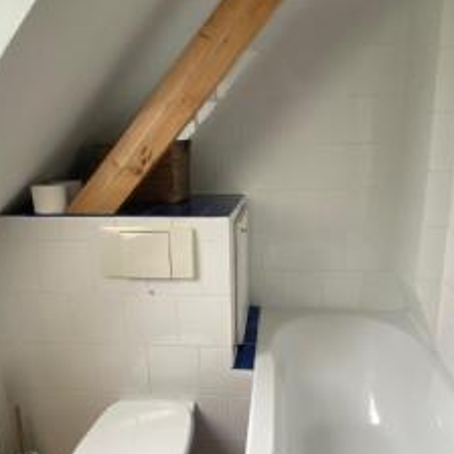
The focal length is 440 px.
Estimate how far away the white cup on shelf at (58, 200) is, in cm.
168.4
